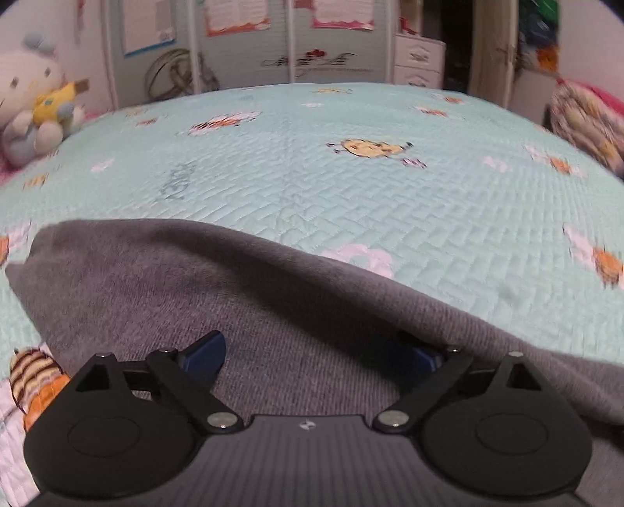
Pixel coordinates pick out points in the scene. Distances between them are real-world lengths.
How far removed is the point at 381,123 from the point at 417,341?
500mm

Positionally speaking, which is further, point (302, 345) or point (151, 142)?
point (151, 142)

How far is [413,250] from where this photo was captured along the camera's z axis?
0.21 m

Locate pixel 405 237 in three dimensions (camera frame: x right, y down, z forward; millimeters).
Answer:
(81, -22, 228)

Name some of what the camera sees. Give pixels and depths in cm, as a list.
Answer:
- bed (350,187): 29.4 cm

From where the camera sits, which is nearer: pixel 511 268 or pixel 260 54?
pixel 511 268

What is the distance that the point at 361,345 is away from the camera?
0.14 meters

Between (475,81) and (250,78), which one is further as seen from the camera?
(475,81)

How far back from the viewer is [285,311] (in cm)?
16.3

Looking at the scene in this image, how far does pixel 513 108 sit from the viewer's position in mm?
1715

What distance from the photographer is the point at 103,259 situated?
0.20m

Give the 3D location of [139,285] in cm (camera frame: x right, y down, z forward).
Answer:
(-11.5, 1.4, 17.6)

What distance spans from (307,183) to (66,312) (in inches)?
10.23

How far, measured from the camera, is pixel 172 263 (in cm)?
18.5

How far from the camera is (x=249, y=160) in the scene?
35.8 cm

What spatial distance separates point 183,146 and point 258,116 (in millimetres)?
199

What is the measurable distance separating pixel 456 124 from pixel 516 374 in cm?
65.0

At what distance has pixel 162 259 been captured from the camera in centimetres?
18.9
